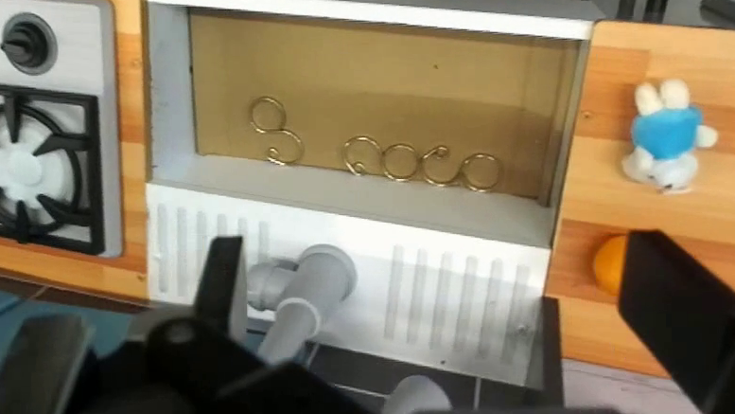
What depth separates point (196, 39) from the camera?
2.051ft

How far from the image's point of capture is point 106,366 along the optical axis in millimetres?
112

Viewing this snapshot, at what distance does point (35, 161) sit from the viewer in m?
0.601

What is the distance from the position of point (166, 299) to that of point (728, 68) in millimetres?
480

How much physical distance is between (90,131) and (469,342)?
35.8cm

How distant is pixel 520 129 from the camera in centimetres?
59.4

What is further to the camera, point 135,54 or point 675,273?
point 135,54

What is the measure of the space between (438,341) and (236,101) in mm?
284

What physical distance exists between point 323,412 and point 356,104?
542mm

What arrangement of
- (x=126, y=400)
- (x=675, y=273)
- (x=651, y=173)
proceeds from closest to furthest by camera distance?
(x=126, y=400) < (x=675, y=273) < (x=651, y=173)

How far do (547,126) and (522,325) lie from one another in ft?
0.549

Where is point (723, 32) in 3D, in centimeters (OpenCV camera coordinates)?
(22.0, -10.9, 44.3)

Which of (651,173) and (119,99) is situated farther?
(119,99)

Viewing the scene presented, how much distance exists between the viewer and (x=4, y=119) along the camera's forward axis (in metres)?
0.592

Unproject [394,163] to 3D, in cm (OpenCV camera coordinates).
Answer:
(2.4, -4.0, 63.1)

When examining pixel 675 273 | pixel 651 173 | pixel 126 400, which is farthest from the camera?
pixel 651 173

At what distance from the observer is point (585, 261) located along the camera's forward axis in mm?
511

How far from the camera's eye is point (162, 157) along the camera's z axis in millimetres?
609

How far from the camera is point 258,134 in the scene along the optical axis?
0.648 m

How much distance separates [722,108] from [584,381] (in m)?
0.221

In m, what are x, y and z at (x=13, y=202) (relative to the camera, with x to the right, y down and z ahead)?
(-0.326, -0.004, 0.622)

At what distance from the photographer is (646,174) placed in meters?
0.474
